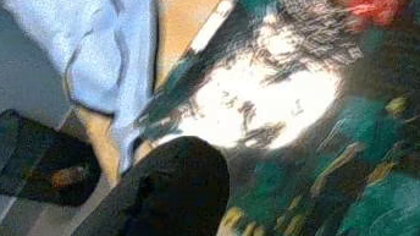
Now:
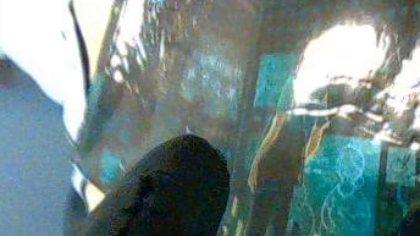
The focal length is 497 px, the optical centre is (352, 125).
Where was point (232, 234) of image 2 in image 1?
[286, 224]
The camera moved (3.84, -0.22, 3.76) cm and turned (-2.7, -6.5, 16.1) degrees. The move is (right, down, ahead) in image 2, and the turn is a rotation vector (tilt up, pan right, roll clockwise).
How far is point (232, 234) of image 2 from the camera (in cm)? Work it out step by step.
Match in image 1: (286, 224)
Lens distortion: small
Corrected for the turn = (286, 224) rotated by (2.7, 6.5, -16.1) degrees = (369, 206)
Shift in x = 369 - 232 = 137 px
Pixels from centre = 369 - 352 = 17 px
Depth = (focal length * move right - pixels from centre * move ahead) / shift = (497 * 3.84 - 17 * 3.76) / 137 = (1908.48 - 63.92) / 137 = 1844.56 / 137 = 13.5 cm
